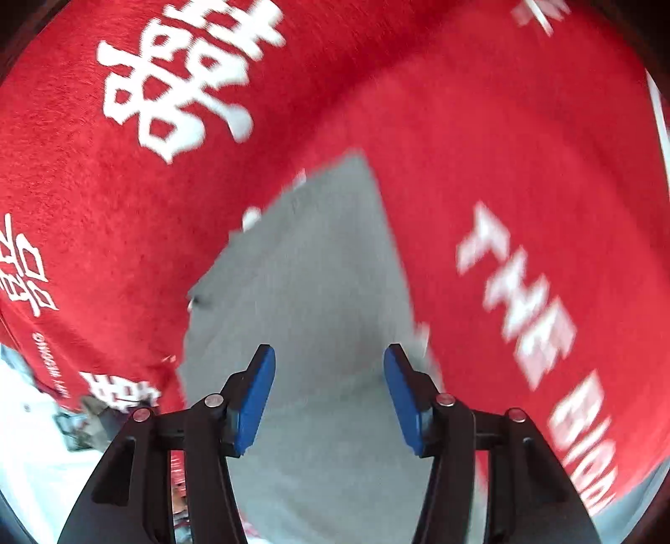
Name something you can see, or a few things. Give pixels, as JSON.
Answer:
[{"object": "red blanket", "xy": [461, 125]}]

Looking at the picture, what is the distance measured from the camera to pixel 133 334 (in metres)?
0.398

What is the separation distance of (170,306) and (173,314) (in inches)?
0.90

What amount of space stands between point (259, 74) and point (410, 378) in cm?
27.8

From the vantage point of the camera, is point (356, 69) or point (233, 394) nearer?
point (233, 394)

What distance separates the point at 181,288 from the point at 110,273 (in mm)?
125

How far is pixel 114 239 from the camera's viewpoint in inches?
9.85

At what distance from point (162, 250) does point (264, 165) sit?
7.09 inches

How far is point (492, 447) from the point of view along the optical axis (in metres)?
0.063

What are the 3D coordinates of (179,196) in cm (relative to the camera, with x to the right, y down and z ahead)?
(-17.7, -10.2, 25.4)

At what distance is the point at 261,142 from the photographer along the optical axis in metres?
0.251

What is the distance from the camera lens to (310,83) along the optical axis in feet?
0.695

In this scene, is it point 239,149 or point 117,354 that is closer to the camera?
point 239,149

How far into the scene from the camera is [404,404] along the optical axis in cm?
8.7

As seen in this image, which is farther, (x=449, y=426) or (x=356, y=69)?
(x=356, y=69)

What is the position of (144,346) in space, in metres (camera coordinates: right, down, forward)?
(-0.404, 0.137, 0.442)

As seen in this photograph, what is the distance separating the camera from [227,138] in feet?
0.751

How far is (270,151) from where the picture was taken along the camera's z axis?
0.260 metres
